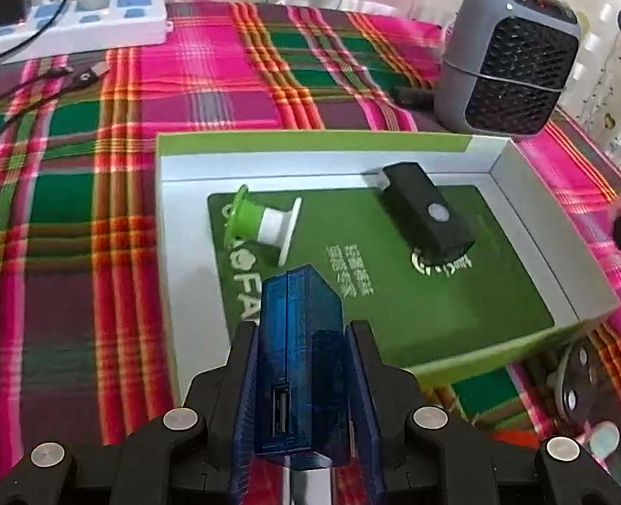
1. Taking 470 millimeters as the threshold, is the point at (198, 315) beyond it from the camera? Format: JSON
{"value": false}
2. Taking 880 millimeters as the threshold, is the point at (402, 35) beyond it from the camera? Format: JSON
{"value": false}
3. Taking 500 millimeters as the threshold, is the point at (401, 141) beyond it from the camera? Format: JSON
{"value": false}
4. Taking 400 millimeters as the threshold, is the point at (361, 309) beyond it from the camera? Format: JSON
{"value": false}
